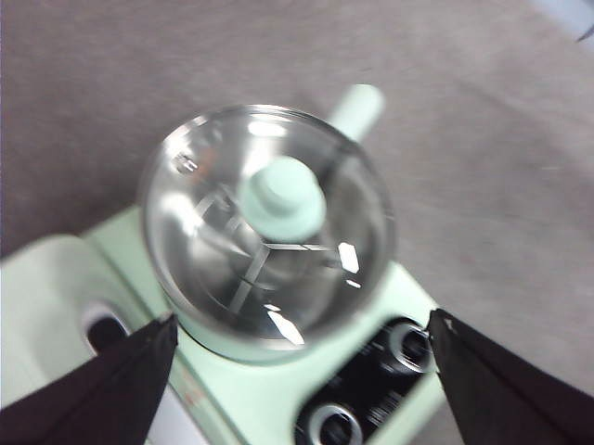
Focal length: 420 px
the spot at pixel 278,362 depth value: 304 mm
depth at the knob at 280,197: 219 mm
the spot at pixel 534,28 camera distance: 640 mm
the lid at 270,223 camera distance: 231 mm
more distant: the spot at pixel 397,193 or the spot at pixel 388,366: the spot at pixel 397,193
